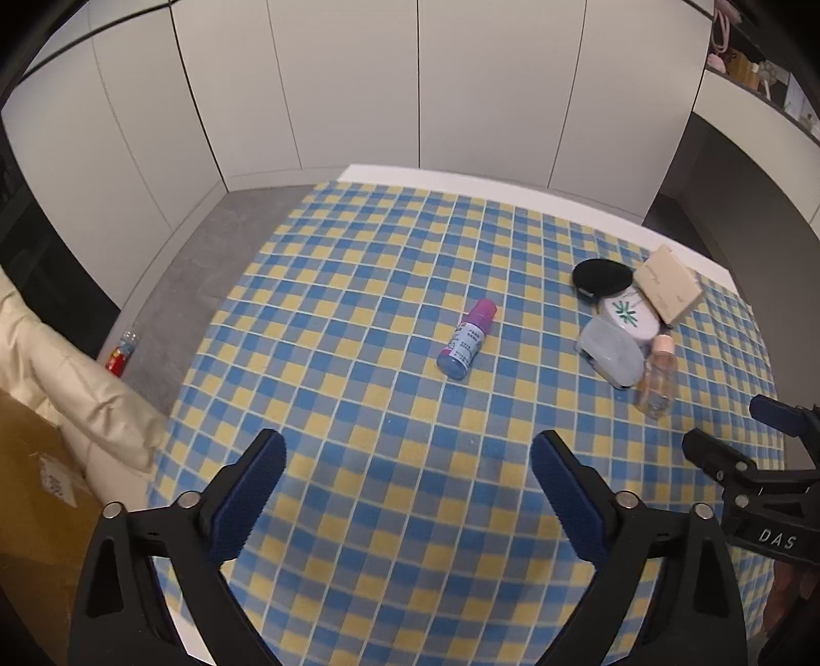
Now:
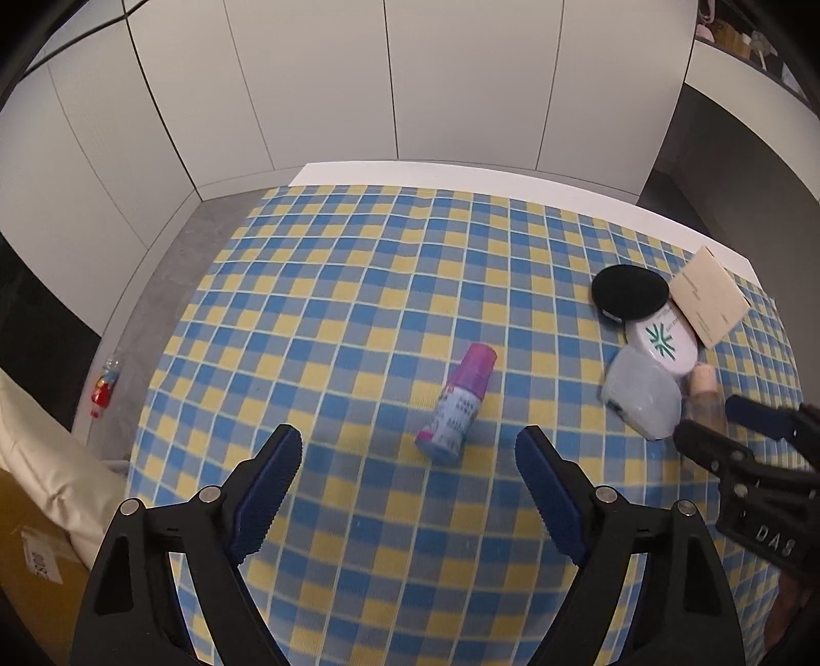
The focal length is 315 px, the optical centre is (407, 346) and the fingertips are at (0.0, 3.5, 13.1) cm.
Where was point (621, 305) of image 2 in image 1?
[594, 284]
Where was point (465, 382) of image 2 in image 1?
[473, 321]
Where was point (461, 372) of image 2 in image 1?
[471, 315]
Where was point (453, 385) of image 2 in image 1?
[465, 322]
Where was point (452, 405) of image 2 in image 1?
[464, 334]
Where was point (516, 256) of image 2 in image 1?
[516, 248]
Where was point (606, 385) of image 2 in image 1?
[580, 340]
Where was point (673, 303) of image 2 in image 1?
[639, 288]
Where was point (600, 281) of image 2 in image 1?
[579, 268]
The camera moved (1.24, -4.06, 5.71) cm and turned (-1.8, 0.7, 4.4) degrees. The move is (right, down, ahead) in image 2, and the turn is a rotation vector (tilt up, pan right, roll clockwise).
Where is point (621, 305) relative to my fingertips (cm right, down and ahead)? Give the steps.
Same point in image 1: (594, 284)
Lens distortion: too large to triangulate
Depth by eye ≈ 15.2 cm
Right of the camera ≈ 12.5 cm
Down from the camera ≈ -2.4 cm
Offset = (right, down, depth) - fingertips = (12.5, -2.4, 15.2) - (0.0, 3.5, 13.1) = (12.5, -5.9, 2.1) cm
Would closing now pinch that exact spot? no
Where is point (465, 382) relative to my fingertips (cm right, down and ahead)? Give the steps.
Same point in image 1: (473, 321)
Lens distortion: small
Without the rotation = (473, 321) rotated by (1.8, -0.7, -4.4) degrees = (467, 306)
Parallax in y = 306 - 382 = -76 px
Pixels from centre = 306 - 346 = -40 px
Depth = (focal length * move down - pixels from centre * move ahead) / parallax = (315 * (-4.06) - (-40) * 5.71) / (-76) = (-1278.9 - (-228.4)) / (-76) = -1050.5 / (-76) = 13.8 cm
Right of the camera = (x - centre x) * depth / focal length = (465 - 407) * 13.8 / 315 = 2.5 cm
Down from the camera = (y - centre y) * depth / focal length = (382 - 346) * 13.8 / 315 = 1.6 cm
Offset = (right, down, depth) - fingertips = (2.5, 1.6, 13.8) - (0.0, 3.5, 13.1) = (2.5, -1.9, 0.7) cm
Would closing now pinch that exact spot? maybe
